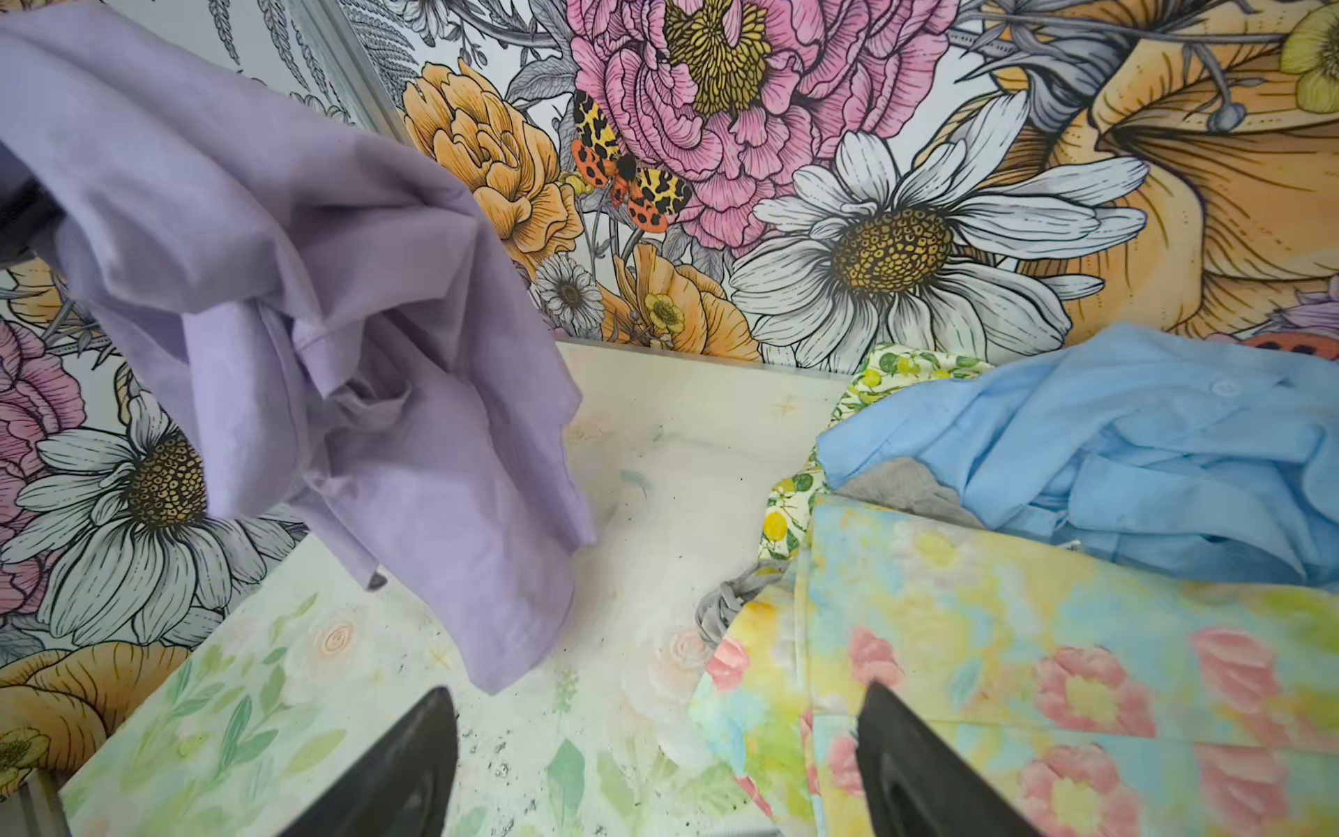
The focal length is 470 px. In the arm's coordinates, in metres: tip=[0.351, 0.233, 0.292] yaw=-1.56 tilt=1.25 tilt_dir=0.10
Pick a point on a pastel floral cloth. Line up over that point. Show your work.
Pastel floral cloth: at (1137, 699)
Where the gripper would land: below the image
Gap right in the image ~ 0.188 m
Gap up in the image ~ 0.041 m
Image right, in the arm's axes = (cos(yaw), sin(yaw)) = (cos(-1.56), sin(-1.56)) = (0.011, -1.000)
Image up, in the arm's axes = (-sin(yaw), cos(yaw)) = (1.000, 0.011)
Move = gap right * image right + gap up * image up = 0.188 * (0.011, -1.000) + 0.041 * (1.000, 0.011) = (0.043, -0.188) m
Goal = tip + move = (0.351, 0.233) + (0.043, -0.188) = (0.394, 0.045) m
Length of the move = sqrt(0.043**2 + (-0.188)**2) = 0.193 m
Lined up before moving (within 0.02 m)? 0.193 >= 0.02, so no
